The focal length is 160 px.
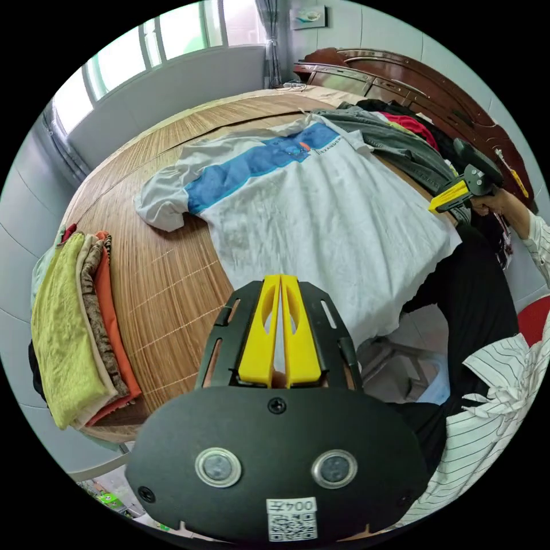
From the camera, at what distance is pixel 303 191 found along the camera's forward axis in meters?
0.312

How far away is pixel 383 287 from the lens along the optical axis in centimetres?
21.9

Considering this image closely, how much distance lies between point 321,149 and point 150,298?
22.26 inches

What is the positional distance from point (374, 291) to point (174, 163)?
67.5 centimetres

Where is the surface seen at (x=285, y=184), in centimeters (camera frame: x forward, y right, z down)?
(32.4, 1.7, -21.0)

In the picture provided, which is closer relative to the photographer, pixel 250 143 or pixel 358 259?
pixel 358 259

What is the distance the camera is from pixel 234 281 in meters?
0.247

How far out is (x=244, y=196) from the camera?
0.314 meters

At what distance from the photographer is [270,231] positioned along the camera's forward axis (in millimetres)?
279

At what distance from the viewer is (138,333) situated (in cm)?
21.4

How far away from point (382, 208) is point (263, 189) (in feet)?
0.862

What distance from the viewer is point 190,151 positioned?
372 mm

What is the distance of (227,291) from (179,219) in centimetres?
20.1

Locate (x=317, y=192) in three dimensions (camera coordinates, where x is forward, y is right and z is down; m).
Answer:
(0.305, 0.083, -0.180)

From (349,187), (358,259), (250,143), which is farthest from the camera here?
(250,143)

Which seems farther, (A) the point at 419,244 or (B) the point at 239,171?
(B) the point at 239,171

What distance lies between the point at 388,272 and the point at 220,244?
0.292m

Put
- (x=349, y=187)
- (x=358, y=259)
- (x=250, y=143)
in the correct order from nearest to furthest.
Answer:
(x=358, y=259)
(x=349, y=187)
(x=250, y=143)

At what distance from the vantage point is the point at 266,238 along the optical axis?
274 mm

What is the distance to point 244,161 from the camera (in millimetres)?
365

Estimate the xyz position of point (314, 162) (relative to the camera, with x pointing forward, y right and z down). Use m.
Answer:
(0.356, 0.098, -0.305)

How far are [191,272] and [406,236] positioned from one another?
41.5cm

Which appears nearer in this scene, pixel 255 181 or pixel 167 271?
pixel 167 271
